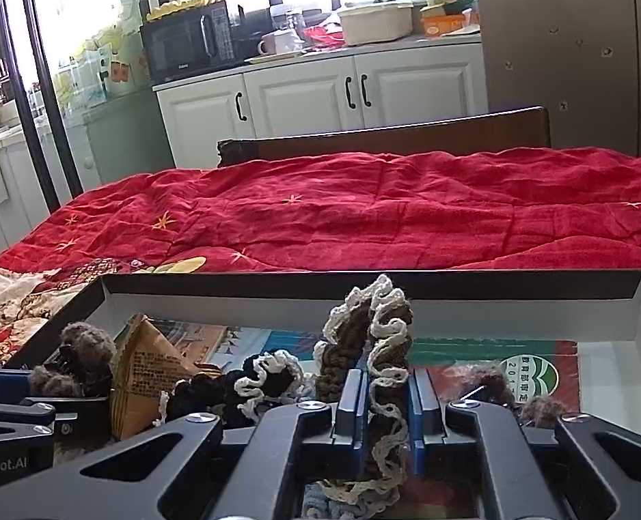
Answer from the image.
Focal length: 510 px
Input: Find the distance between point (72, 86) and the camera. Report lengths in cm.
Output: approx. 178 centimetres
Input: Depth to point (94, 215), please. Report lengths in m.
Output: approx. 0.57 metres
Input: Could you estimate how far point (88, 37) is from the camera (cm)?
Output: approx. 184 centimetres
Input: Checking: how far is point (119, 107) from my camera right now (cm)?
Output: approx. 202 centimetres
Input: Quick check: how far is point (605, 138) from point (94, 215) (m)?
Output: approx. 1.15 metres
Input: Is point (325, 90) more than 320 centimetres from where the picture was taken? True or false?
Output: false
